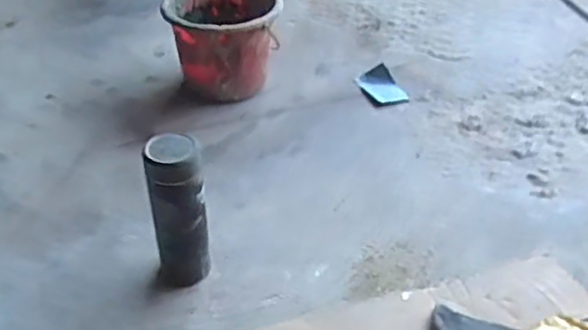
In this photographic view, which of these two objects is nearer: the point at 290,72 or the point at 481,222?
the point at 481,222

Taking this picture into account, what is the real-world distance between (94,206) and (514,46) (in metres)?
0.901

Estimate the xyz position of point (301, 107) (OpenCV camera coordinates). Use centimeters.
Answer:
(1.4, -10.5, 117.9)

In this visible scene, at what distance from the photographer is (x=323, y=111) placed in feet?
3.855

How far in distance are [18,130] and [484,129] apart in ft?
2.686

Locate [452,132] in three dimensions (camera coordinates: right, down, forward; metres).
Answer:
(0.277, -0.057, 1.139)

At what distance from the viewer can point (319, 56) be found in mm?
1310

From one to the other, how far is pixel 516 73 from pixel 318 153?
46.6 cm

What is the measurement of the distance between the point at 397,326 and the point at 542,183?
15.53 inches

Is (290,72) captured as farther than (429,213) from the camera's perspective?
Yes

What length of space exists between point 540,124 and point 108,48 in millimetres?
841

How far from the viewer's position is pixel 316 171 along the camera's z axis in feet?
3.421

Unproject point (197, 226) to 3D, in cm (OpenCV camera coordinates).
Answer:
(-12.1, 7.6, 79.3)

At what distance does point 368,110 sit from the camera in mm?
1174

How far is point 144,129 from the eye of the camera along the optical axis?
3.692 feet

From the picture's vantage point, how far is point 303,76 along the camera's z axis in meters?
1.241

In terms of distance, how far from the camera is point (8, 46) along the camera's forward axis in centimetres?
123.2

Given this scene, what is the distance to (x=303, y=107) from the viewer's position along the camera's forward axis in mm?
1180

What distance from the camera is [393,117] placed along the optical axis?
1.160m

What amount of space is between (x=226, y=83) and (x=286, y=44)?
0.232m

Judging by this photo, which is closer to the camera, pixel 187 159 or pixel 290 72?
pixel 187 159

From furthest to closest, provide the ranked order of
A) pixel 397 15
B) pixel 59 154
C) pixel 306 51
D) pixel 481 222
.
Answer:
pixel 397 15 → pixel 306 51 → pixel 59 154 → pixel 481 222

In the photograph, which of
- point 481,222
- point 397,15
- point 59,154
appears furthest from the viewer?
point 397,15
